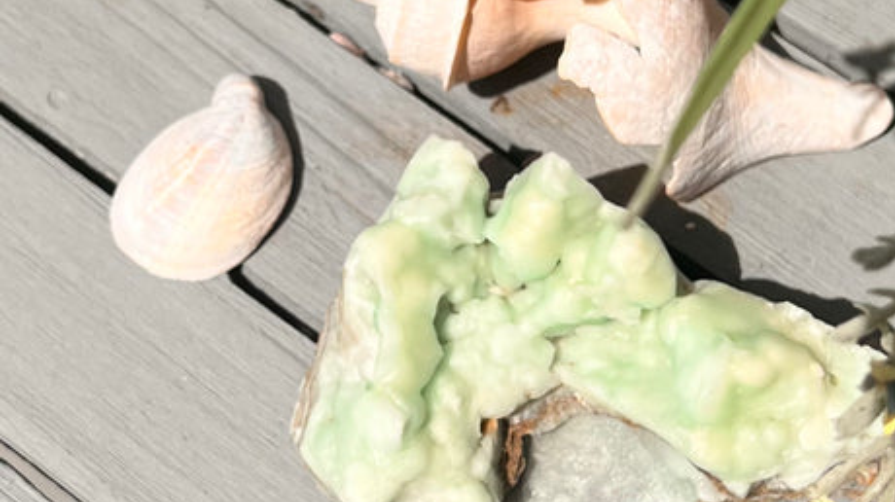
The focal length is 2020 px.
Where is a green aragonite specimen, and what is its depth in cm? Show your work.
Pixel: (551, 337)
Opposite edges: (322, 341), (862, 376)
Span in pixels = sqrt((862 - 322)^2 + (376 - 341)^2) = 541 px
Actual span ≈ 16.1 cm
Distance from the camera = focal length * actual span / span in pixels = 2020 * 16.1 / 541 = 60.1 cm
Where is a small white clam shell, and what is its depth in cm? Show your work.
Pixel: (205, 187)
Opposite edges: (143, 265), (267, 109)
Span in pixels = sqrt((267 - 143)^2 + (265 - 109)^2) = 199 px
Actual span ≈ 6.5 cm
Distance from the camera = focal length * actual span / span in pixels = 2020 * 6.5 / 199 = 66.0 cm
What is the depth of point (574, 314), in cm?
59.9
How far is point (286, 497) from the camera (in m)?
0.656
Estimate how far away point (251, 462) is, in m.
0.659
